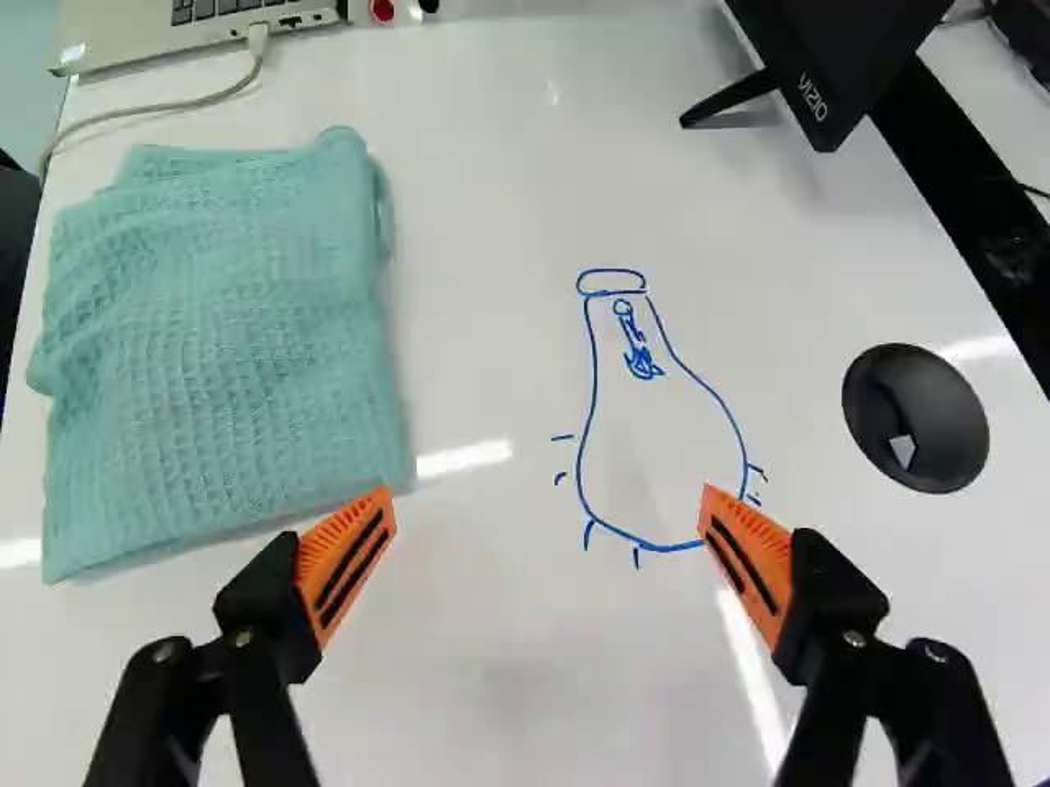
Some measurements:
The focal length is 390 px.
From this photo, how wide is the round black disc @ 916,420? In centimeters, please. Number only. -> 9.0
